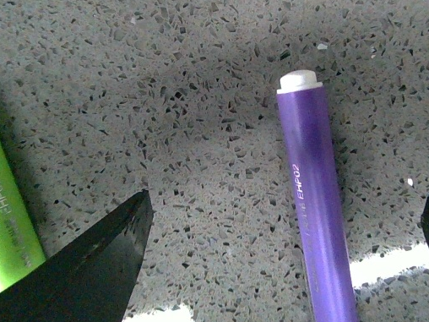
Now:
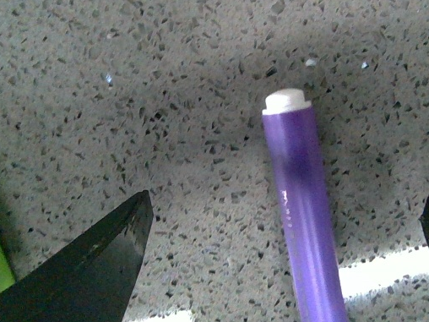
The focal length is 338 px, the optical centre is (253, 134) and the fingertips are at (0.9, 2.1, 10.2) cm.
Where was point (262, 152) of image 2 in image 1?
[275, 130]
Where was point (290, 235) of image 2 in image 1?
[301, 210]
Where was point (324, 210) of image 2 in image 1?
[333, 186]
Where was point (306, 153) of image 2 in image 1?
[318, 131]
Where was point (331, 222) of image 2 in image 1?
[339, 198]
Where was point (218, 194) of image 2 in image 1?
[233, 170]
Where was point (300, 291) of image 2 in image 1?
[310, 262]
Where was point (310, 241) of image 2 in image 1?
[320, 216]
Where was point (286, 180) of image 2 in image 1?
[299, 157]
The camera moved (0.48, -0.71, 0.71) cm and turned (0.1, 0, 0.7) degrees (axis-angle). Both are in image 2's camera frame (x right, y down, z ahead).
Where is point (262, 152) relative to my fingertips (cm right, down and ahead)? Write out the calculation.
In image 1: (275, 130)
Lens distortion: small
Corrected for the turn = (275, 130) rotated by (-0.1, 0, -0.7) degrees = (275, 130)
Parallax in y = 130 - 152 = -22 px
Pixels from centre = 130 - 134 = -4 px
Depth = (focal length * move down - pixels from centre * move ahead) / parallax = (338 * (-0.71) - (-4) * 0.71) / (-22) = (-239.98 - (-2.84)) / (-22) = -237.14 / (-22) = 10.8 cm
Right of the camera = (x - centre x) * depth / focal length = (262 - 253) * 10.8 / 338 = 0.3 cm
Down from the camera = (y - centre y) * depth / focal length = (152 - 134) * 10.8 / 338 = 0.6 cm
From the fingertips = (right, down, depth) - fingertips = (0.3, 0.6, 10.8) - (0.9, 2.1, 10.2) = (-0.6, -1.5, 0.6) cm
Between the fingers? maybe
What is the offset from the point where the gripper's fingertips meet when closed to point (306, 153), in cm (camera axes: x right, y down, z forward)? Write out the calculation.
In image 1: (318, 131)
Lens distortion: small
Corrected for the turn = (318, 131) rotated by (-0.1, 0, -0.7) degrees = (318, 131)
Parallax in y = 131 - 153 = -22 px
Pixels from centre = 131 - 134 = -3 px
Depth = (focal length * move down - pixels from centre * move ahead) / parallax = (338 * (-0.71) - (-3) * 0.71) / (-22) = (-239.98 - (-2.13)) / (-22) = -237.85 / (-22) = 10.8 cm
Right of the camera = (x - centre x) * depth / focal length = (306 - 253) * 10.8 / 338 = 1.7 cm
Down from the camera = (y - centre y) * depth / focal length = (153 - 134) * 10.8 / 338 = 0.6 cm
From the fingertips = (right, down, depth) - fingertips = (1.7, 0.6, 10.8) - (0.9, 2.1, 10.2) = (0.8, -1.5, 0.6) cm
Between the fingers? maybe
